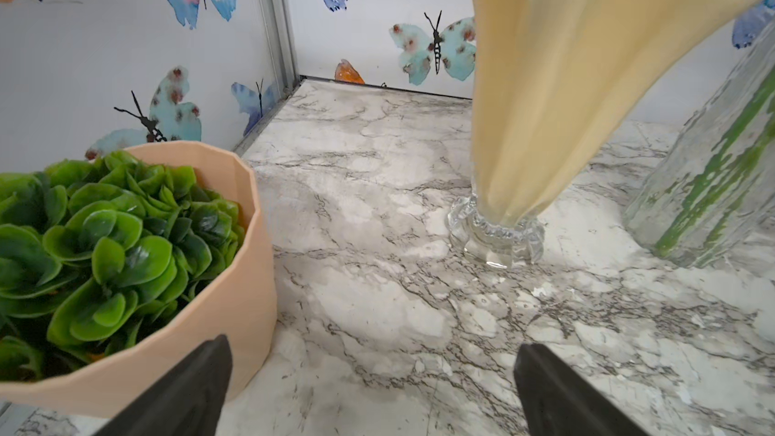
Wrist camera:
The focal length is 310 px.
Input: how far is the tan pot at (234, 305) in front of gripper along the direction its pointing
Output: 4.6 cm
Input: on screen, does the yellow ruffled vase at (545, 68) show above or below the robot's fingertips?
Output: above
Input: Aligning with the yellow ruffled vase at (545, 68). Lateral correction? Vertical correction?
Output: right 8.7 cm and up 6.6 cm
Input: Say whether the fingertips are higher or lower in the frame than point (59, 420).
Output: higher
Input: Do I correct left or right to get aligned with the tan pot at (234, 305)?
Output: left
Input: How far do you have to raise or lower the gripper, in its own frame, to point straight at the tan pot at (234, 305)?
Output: down 3.0 cm
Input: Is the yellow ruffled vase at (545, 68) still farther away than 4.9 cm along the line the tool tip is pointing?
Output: yes
